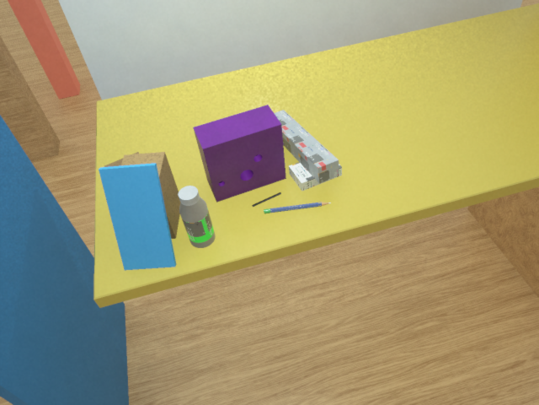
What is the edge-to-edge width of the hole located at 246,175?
About 0.025 m
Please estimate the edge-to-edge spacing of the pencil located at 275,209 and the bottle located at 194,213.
About 0.092 m
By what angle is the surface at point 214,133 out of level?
About 0°
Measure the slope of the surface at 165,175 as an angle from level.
About 90°
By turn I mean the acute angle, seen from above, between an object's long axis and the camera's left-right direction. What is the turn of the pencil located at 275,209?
About 5°
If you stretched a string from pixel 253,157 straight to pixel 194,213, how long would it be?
About 0.155 m
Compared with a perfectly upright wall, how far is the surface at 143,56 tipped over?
About 0°
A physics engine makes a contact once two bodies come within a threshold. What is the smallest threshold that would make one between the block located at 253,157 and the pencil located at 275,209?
About 0.058 m
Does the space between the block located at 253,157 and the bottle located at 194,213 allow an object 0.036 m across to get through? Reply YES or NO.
YES
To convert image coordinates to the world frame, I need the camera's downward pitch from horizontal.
About 47°
